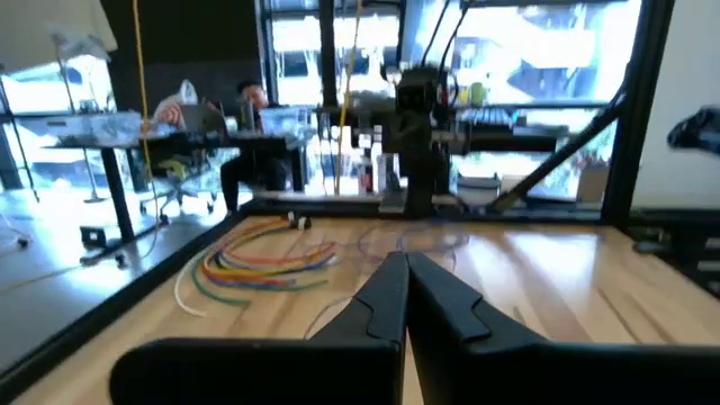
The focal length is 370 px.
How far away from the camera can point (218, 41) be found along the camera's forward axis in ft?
11.236

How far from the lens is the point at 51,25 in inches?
136.44

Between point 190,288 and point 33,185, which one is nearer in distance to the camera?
point 190,288

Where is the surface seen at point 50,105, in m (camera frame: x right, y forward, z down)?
(-3.188, 3.664, -1.028)

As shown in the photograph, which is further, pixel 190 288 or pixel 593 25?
pixel 593 25

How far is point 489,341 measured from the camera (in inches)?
2.18

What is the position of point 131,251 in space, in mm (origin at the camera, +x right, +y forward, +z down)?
(-1758, 2734, 344)

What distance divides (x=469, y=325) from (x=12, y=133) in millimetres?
5403

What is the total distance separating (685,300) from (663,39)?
0.417 meters

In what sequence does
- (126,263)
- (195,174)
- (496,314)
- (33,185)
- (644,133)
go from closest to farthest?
(496,314) → (644,133) → (126,263) → (195,174) → (33,185)

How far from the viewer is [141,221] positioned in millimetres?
3301

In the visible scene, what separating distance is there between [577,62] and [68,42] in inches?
189.10

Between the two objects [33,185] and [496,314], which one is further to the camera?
[33,185]

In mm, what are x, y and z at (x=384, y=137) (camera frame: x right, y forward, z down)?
(32, 553, -104)

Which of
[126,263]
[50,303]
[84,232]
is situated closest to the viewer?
[50,303]

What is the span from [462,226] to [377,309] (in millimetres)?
673

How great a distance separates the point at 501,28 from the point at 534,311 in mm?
3440

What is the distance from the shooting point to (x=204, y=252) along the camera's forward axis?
614 mm

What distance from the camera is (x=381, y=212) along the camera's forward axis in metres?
0.754

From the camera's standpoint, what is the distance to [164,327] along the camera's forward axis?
0.414 m

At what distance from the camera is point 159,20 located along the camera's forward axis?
3.424m

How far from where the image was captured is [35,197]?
159.24 inches

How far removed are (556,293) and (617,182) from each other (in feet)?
1.087
